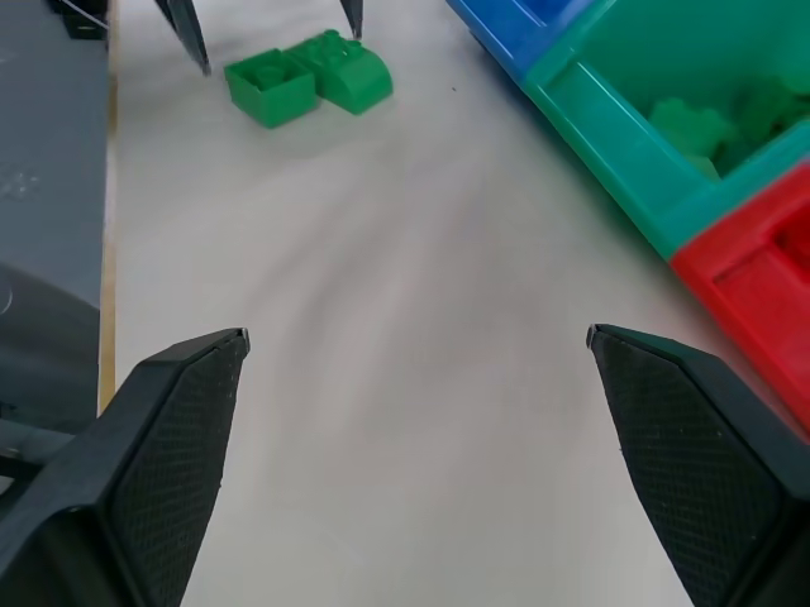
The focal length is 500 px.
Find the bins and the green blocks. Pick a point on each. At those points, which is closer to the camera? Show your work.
Bins: at (658, 152), depth ≈ 18.9 cm
Green blocks: at (304, 77), depth ≈ 24.3 cm
Compare the depths: 18.9 < 24.3
Closer to the camera: bins
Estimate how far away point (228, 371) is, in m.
0.091
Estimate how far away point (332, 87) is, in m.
0.259
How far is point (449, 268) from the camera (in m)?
0.202
